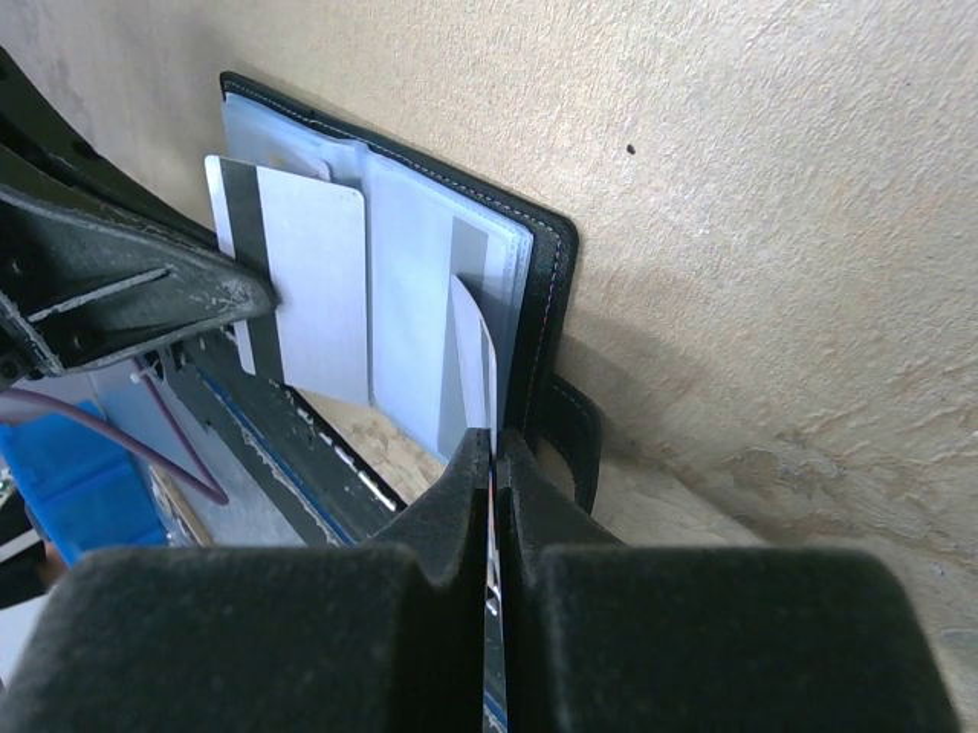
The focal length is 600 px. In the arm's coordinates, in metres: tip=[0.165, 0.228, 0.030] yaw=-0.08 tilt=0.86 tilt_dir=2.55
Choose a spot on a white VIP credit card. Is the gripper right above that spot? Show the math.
White VIP credit card: pixel (291, 228)
Going straight down, the gripper lands at: (542, 410)
Offset right in the picture ≈ -0.091 m
Offset up in the picture ≈ 0.036 m
Picture right, in the arm's axes = (cos(yaw), sin(yaw)) = (cos(-0.08), sin(-0.08)) = (0.997, -0.080)
Picture up, in the arm's axes = (-sin(yaw), cos(yaw)) = (0.080, 0.997)
Move = offset right × picture right + offset up × picture up = -0.091 × (0.997, -0.080) + 0.036 × (0.080, 0.997) = (-0.088, 0.043) m
New position = tip + move = (0.165, 0.228) + (-0.088, 0.043) = (0.077, 0.271) m
Length of the move = √((-0.088)² + 0.043²) = 0.098 m
Lined up (within 0.02 m)? 0.098 ≥ 0.02, so no
